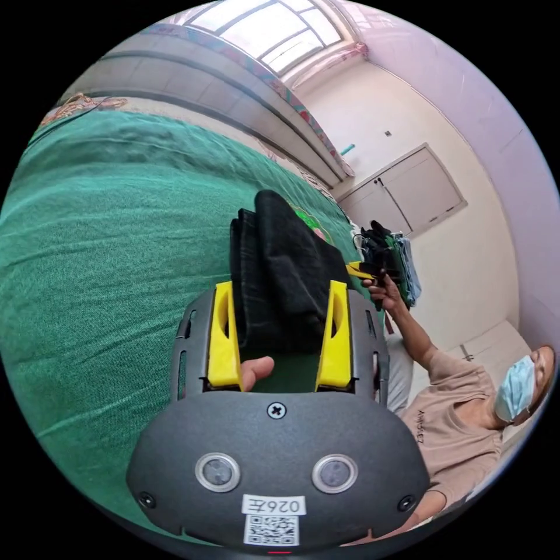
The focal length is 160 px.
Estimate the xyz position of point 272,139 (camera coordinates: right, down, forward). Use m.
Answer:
(-0.091, -1.505, 1.297)

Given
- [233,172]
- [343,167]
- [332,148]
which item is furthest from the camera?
[343,167]

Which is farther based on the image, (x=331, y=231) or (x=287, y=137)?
(x=287, y=137)

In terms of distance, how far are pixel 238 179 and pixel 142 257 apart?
34.4cm

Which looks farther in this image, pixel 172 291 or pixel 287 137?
pixel 287 137

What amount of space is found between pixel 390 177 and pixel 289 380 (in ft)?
12.283

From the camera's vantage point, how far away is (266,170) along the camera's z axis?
1.609 feet

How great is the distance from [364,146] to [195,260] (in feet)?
12.916

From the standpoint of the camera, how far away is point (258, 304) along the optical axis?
0.621 feet

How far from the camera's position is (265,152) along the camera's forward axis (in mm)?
672

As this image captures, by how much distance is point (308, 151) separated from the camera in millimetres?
1696

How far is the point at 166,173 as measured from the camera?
0.721ft

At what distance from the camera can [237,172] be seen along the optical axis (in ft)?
1.247

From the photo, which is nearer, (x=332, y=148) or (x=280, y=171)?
(x=280, y=171)

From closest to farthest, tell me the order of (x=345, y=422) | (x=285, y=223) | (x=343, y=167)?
(x=345, y=422)
(x=285, y=223)
(x=343, y=167)

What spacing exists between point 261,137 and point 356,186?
2.351m

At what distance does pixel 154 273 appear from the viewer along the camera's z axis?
155 mm

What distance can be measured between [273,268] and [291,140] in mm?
1990

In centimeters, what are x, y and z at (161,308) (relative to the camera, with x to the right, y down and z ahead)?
(-12.9, 2.5, 14.8)

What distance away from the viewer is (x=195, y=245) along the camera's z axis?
208mm

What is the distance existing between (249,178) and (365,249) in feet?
3.065

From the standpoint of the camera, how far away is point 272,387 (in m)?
0.202

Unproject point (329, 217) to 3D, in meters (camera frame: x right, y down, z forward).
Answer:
(0.289, -0.401, 0.908)
